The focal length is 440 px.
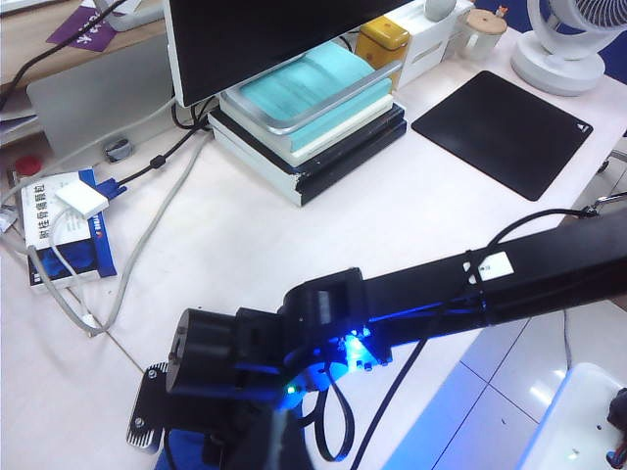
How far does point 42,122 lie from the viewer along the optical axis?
60.4cm

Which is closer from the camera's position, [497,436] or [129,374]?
[129,374]

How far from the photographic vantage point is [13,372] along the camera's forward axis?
1.658ft

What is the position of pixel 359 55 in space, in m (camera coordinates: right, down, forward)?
(0.072, -0.353, 0.871)

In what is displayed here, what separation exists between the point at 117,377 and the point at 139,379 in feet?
0.084

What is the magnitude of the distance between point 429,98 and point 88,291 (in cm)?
73.4

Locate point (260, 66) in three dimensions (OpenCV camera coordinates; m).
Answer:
(-0.084, -0.231, 0.604)

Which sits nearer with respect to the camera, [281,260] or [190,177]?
[281,260]

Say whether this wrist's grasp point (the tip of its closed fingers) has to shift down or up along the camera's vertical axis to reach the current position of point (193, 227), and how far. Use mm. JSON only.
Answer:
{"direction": "up", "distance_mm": 51}

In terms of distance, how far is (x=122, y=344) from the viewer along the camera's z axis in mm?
542

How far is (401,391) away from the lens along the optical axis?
548mm

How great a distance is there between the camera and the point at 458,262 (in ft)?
0.931

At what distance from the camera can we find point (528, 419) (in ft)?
4.769

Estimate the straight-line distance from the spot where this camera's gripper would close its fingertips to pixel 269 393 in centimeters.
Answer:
24.3

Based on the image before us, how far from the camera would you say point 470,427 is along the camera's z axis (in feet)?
4.640

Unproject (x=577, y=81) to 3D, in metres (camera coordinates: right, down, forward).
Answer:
(0.570, -0.345, 0.997)

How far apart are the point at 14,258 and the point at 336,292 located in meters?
0.511

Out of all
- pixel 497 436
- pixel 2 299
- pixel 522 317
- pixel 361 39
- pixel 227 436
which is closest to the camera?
pixel 522 317

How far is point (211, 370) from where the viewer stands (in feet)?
1.013

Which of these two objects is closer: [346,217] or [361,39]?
[346,217]

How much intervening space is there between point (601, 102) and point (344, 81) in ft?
2.155

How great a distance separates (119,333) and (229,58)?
1.197ft

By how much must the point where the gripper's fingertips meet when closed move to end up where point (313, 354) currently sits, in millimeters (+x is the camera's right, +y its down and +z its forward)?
(4, 39, 191)

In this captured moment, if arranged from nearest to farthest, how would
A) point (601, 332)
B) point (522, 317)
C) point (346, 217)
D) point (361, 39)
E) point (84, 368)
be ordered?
1. point (522, 317)
2. point (84, 368)
3. point (346, 217)
4. point (361, 39)
5. point (601, 332)

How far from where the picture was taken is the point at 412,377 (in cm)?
56.1

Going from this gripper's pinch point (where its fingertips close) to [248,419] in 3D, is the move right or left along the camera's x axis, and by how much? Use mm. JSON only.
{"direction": "left", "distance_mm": 51}

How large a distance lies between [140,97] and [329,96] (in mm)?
298
